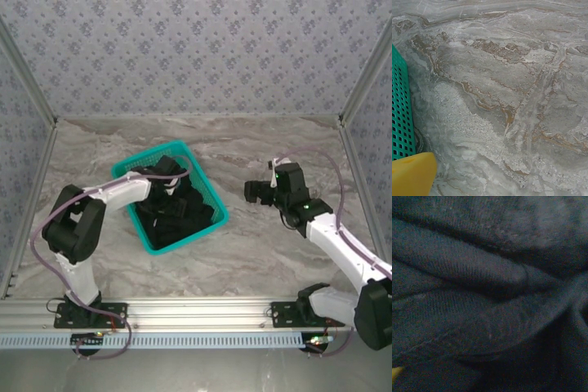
Is the teal basket @ <393, 102> right of the gripper or left of it?
=> left
How much reach is still needed along the approach axis to get level with the teal basket @ <393, 102> (cm)? Number only.
=> 13.9
